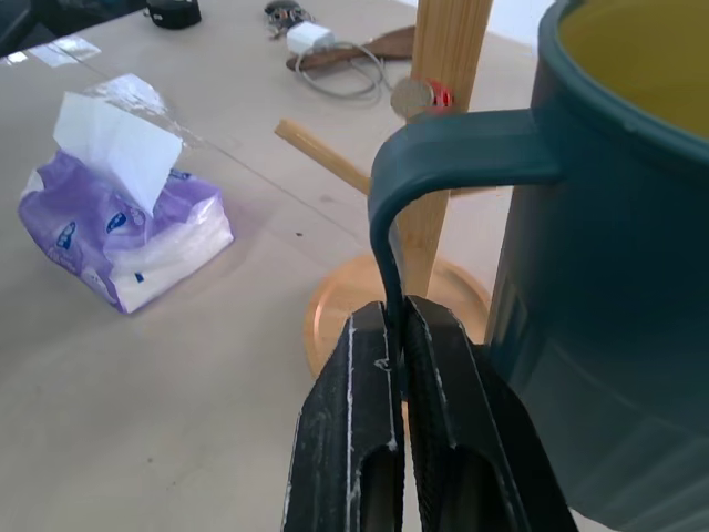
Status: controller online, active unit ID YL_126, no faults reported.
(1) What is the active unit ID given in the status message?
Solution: YL_126
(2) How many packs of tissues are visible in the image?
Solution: There is one pack of tissues visible.
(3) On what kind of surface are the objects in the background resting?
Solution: They are resting on a flat, light beige surface that resembles a tabletop.
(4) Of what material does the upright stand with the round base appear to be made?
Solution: The stand appears to be made of wood.
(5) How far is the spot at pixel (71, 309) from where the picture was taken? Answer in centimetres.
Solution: Approximately 28.4 cm.
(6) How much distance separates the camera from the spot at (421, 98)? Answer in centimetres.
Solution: Approximately 15.0 cm.
